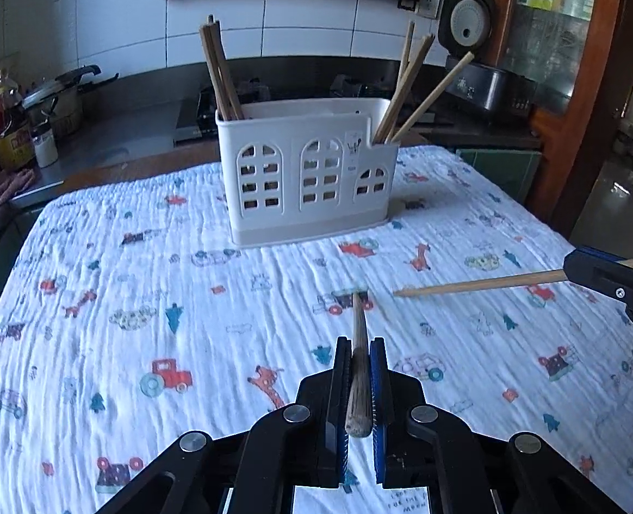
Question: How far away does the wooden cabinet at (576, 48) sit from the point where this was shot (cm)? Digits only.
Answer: 71.9

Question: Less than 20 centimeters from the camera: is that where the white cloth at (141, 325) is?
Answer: No.

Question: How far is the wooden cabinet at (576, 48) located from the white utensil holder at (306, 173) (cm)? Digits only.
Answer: 115.4

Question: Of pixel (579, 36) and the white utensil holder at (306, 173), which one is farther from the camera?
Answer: pixel (579, 36)

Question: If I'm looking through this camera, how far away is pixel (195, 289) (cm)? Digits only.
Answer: 31.6

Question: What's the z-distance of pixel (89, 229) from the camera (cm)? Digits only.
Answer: 39.9

